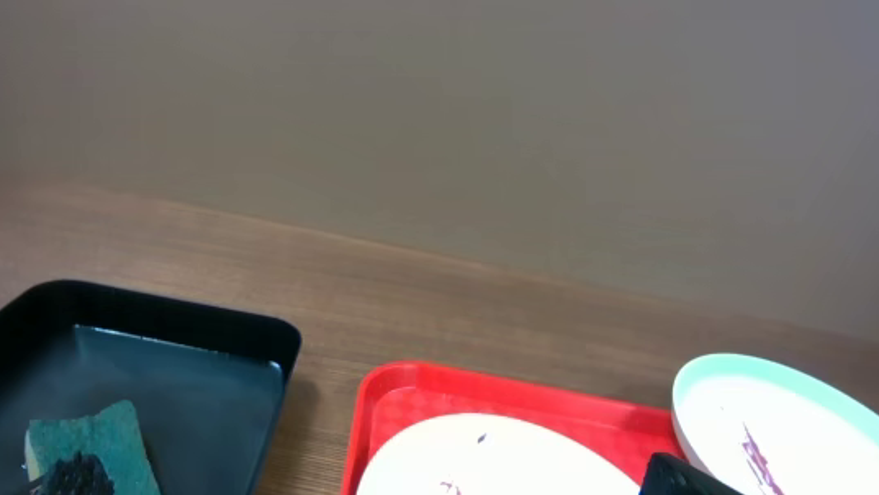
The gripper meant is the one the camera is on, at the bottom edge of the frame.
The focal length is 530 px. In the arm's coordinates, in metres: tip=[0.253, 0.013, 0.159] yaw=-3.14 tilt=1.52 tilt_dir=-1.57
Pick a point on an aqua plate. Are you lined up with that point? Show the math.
Aqua plate: at (801, 443)
Where the gripper would land if lowered vertically: below the picture
Offset right in the picture ≈ 0.355 m
Offset up in the picture ≈ 0.230 m
Picture right, in the arm's axes = (cos(yaw), sin(yaw)) = (cos(-3.14), sin(-3.14)) = (-1.000, -0.002)
Picture up, in the arm's axes = (-sin(yaw), cos(yaw)) = (0.002, -1.000)
Move = offset right × picture right + offset up × picture up = 0.355 × (-1.000, -0.002) + 0.230 × (0.002, -1.000) = (-0.355, -0.231) m
Target = tip + move = (0.253, 0.013) + (-0.355, -0.231) = (-0.102, -0.218) m
Distance to move = √((-0.355)² + (-0.231)²) = 0.424 m
Lined up (within 0.02 m)? 0.424 ≥ 0.02, so no
